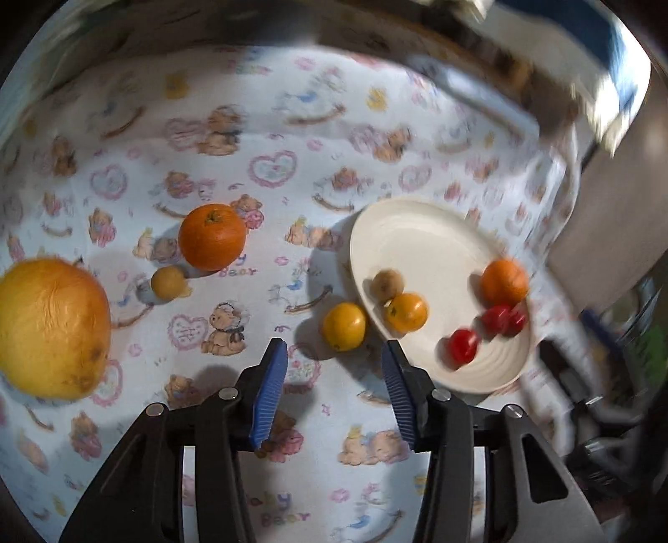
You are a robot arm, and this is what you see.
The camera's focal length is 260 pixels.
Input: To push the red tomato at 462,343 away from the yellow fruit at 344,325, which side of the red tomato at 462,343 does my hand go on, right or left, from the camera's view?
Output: left
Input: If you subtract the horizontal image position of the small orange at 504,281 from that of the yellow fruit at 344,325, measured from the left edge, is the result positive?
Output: no
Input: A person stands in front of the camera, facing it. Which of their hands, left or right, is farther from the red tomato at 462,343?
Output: right
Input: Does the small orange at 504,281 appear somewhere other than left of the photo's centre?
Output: yes
